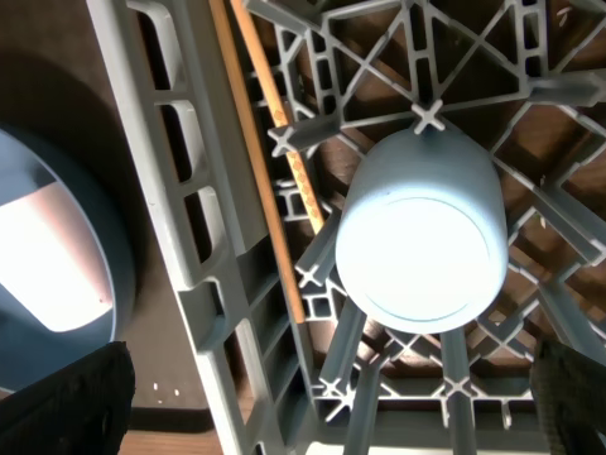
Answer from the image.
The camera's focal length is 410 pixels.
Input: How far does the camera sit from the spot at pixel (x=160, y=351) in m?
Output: around 0.325 meters
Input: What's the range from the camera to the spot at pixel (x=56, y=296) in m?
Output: around 0.251 meters
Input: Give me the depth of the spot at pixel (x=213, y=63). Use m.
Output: around 0.203 meters
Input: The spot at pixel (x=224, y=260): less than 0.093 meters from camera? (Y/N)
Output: N
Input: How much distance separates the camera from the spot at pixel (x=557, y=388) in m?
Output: around 0.079 meters
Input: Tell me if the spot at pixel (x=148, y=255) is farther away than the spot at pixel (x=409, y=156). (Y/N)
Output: Y
